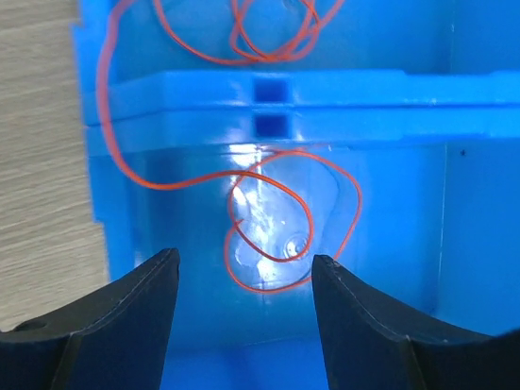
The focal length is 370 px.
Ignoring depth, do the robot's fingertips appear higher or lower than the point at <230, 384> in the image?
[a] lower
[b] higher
b
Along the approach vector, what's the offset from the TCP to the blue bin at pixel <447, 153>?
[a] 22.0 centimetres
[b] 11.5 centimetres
b
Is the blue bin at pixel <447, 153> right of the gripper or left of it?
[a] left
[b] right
b
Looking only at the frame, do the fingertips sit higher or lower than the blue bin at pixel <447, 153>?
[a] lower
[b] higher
a
